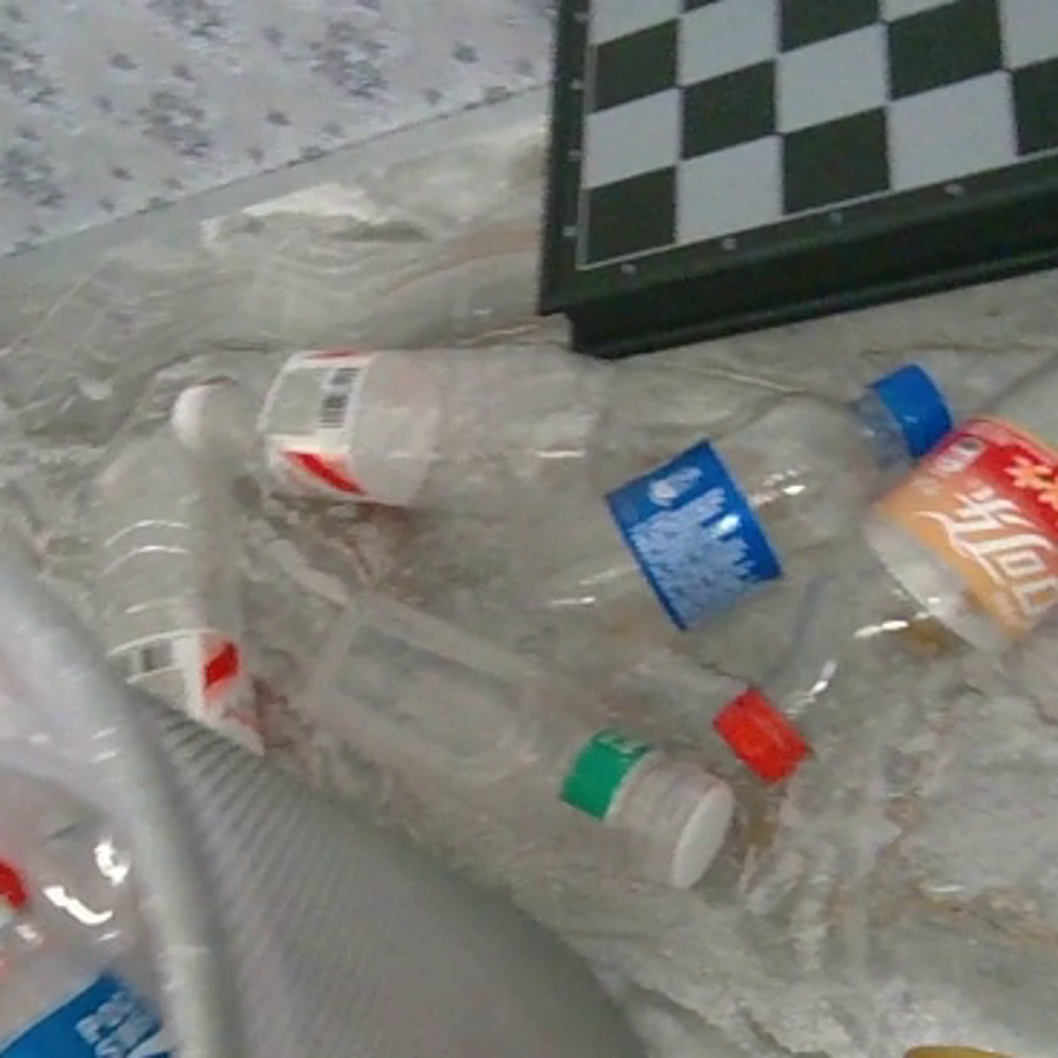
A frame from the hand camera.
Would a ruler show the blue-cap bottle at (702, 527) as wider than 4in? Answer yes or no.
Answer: No
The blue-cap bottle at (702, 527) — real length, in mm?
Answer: 162mm
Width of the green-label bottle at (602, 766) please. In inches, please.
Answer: 2.1in
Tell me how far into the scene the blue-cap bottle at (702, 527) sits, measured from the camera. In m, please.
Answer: 0.378m
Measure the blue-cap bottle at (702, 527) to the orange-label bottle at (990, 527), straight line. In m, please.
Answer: 0.088m
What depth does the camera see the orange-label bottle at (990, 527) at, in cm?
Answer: 33.1cm
